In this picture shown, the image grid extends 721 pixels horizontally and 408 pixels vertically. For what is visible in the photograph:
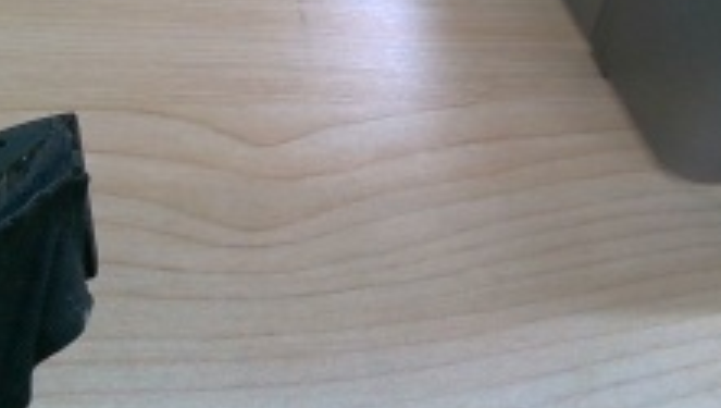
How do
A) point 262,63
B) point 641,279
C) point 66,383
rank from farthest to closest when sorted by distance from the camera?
point 262,63 > point 641,279 > point 66,383

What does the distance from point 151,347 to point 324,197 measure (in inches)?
1.97

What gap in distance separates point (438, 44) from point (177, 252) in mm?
100

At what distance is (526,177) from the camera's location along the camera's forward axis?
17.5cm

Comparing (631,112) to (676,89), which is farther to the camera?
(631,112)

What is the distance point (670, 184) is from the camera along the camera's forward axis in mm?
180

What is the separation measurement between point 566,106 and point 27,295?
154 millimetres

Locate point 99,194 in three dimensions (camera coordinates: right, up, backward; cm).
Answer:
(-5.7, 0.2, -15.5)

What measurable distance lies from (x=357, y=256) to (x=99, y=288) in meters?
0.052

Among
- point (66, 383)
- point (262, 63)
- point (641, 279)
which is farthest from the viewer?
point (262, 63)

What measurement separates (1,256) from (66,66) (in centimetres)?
11.9

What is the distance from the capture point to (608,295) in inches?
6.16

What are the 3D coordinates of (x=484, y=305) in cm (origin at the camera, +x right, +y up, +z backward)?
(2.6, -2.1, -15.1)

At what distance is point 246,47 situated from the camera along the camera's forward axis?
7.53 inches

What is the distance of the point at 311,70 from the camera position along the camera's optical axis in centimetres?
18.9

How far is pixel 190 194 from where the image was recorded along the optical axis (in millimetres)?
158

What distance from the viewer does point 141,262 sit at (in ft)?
0.477

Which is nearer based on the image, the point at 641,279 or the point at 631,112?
the point at 641,279

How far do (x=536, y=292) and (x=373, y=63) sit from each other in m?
0.078

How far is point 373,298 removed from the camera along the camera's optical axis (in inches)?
5.83

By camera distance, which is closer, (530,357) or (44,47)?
(530,357)

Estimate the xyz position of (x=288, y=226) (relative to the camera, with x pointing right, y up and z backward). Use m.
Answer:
(-0.016, -0.005, -0.156)

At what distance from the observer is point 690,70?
0.543ft
